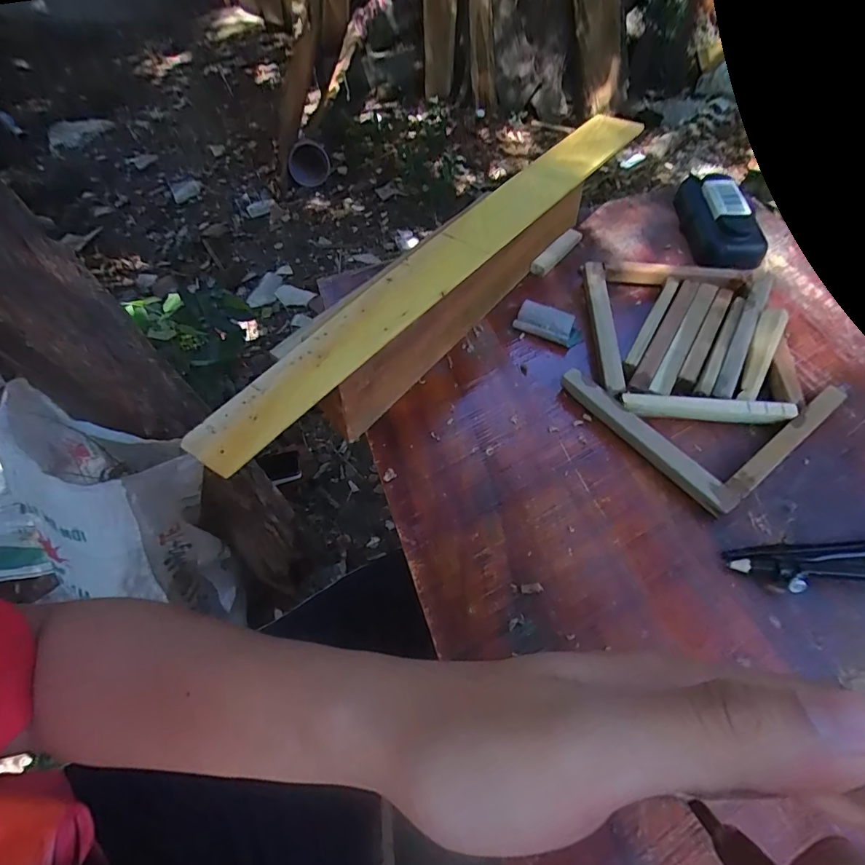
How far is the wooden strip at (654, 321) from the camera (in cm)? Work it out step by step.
Edge pixels: (675, 278), (625, 372)
Real size ~ 7.7 cm
Size in pixels = sqrt((675 - 625)**2 + (372 - 278)**2) = 106 px
Focal length ~ 460 px
Depth = focal length * real size / size in pixels = 460 * 7.7 / 106 = 33.4 cm
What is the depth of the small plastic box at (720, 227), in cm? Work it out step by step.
Edge pixels: (720, 174), (720, 268)
Real size ~ 7.8 cm
Size in pixels = 268 - 174 = 94 px
Depth = focal length * real size / size in pixels = 460 * 7.8 / 94 = 38.2 cm
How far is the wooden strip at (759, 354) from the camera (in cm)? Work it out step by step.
Edge pixels: (777, 308), (746, 400)
Real size ~ 6.3 cm
Size in pixels = sqrt((777 - 746)**2 + (400 - 308)**2) = 97 px
Depth = focal length * real size / size in pixels = 460 * 6.3 / 97 = 29.9 cm
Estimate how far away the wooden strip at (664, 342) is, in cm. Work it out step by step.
Edge pixels: (692, 281), (635, 390)
Real size ~ 8.6 cm
Size in pixels = sqrt((692 - 635)**2 + (390 - 281)**2) = 123 px
Depth = focal length * real size / size in pixels = 460 * 8.6 / 123 = 32.2 cm
